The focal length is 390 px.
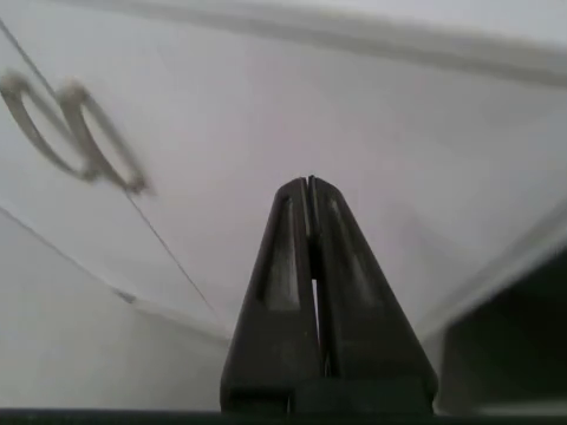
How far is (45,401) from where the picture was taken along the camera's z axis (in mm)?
843

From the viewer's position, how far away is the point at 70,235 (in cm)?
56.5

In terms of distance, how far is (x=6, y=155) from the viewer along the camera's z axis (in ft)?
1.216

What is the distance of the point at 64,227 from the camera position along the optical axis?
523mm

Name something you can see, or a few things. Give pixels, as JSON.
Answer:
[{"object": "handles", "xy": [70, 130]}]

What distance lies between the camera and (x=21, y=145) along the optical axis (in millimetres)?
340
